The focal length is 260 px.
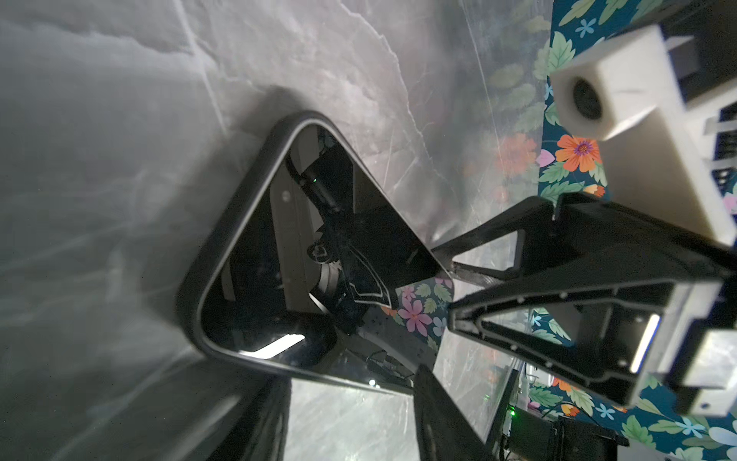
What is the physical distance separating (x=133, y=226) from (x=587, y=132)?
6.82 inches

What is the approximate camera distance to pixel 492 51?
0.243 m

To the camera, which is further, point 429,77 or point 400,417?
point 400,417

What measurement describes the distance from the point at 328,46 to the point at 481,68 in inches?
7.42

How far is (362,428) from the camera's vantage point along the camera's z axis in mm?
145

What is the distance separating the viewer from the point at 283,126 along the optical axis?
3.33 inches

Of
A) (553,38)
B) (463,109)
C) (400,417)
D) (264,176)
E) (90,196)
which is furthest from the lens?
(553,38)

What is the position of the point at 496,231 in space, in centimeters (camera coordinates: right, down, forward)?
(9.3, -0.1, 16.6)

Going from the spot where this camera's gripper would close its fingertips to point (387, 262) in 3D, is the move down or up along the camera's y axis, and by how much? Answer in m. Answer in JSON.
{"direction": "up", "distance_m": 0.037}

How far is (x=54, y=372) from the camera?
55mm

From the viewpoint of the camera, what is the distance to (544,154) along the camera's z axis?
57.2 centimetres

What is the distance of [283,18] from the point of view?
0.084 m

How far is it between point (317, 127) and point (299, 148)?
0.033ft

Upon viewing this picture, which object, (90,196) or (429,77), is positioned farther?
(429,77)

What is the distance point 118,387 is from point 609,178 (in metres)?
0.211

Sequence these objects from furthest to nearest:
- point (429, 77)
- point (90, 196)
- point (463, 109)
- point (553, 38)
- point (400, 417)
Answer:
point (553, 38)
point (463, 109)
point (400, 417)
point (429, 77)
point (90, 196)

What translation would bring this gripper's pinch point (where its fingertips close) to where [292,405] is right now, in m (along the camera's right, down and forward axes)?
(-0.024, 0.015, 0.011)

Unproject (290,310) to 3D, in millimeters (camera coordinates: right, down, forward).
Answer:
(-22, 25, 90)

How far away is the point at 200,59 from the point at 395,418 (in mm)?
205

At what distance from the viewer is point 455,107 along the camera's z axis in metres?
0.192

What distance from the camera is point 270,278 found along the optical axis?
0.276 feet

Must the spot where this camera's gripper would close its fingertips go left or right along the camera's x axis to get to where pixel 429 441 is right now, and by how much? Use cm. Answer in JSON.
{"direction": "right", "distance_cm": 2.5}

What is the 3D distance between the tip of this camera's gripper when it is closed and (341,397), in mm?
44

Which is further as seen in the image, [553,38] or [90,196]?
[553,38]

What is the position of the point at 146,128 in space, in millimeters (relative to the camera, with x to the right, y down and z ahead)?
(-50, -24, 62)

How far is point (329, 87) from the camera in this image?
4.00 inches

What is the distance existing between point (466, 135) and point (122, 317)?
0.768 ft
